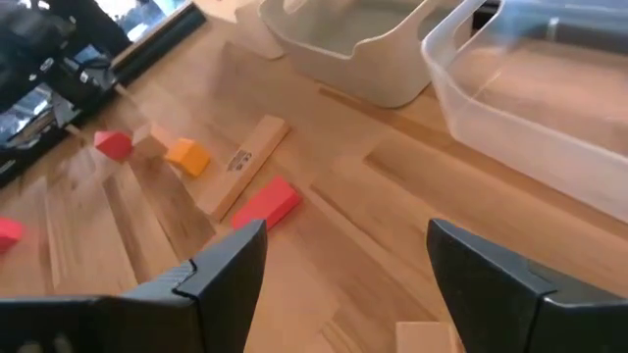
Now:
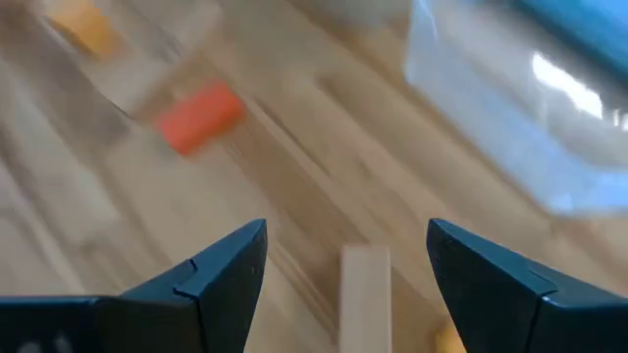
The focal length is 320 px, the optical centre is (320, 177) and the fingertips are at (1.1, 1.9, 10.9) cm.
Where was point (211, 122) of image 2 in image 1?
[273, 213]
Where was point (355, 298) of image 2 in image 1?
out of view
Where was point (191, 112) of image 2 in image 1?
[257, 207]
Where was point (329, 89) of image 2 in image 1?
[377, 164]
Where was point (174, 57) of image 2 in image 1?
[245, 165]
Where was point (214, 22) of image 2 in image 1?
[278, 132]
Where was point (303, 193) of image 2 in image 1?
[360, 269]
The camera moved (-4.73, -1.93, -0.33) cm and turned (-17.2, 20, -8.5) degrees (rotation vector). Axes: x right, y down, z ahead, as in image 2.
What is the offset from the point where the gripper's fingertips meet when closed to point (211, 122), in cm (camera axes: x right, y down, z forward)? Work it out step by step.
In image 1: (273, 213)
Lens distortion: small
Corrected for the turn = (273, 213) rotated by (17.2, -20, 8.5) degrees = (147, 96)
Shift in x = 147 - 211 = -64 px
Pixels from centre = 147 - 320 = -173 px
Depth = (focal length * move right - pixels from centre * move ahead) / shift = (320 * (-4.73) - (-173) * (-0.33)) / (-64) = (-1513.6 - 57.09) / (-64) = -1570.69 / (-64) = 24.5 cm
Right of the camera = (x - centre x) * depth / focal length = (211 - 320) * 24.5 / 320 = -8.3 cm
Down from the camera = (y - centre y) * depth / focal length = (122 - 177) * 24.5 / 320 = -4.2 cm
From the fingertips = (right, down, depth) - fingertips = (-8.3, -4.2, 24.5) - (1.1, 1.9, 10.9) = (-9.4, -6.1, 13.6) cm
Between the fingers? no
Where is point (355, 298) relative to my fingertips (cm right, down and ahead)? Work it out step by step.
In image 1: out of view, so can't triangulate
Depth by eye ~ 21.7 cm
Right of the camera = (x - centre x) * depth / focal length = (355 - 320) * 21.7 / 320 = 2.4 cm
Down from the camera = (y - centre y) * depth / focal length = (298 - 177) * 21.7 / 320 = 8.2 cm
From the fingertips = (right, down, depth) - fingertips = (2.4, 8.2, 21.7) - (1.1, 1.9, 10.9) = (1.3, 6.3, 10.8) cm
Between the fingers? no
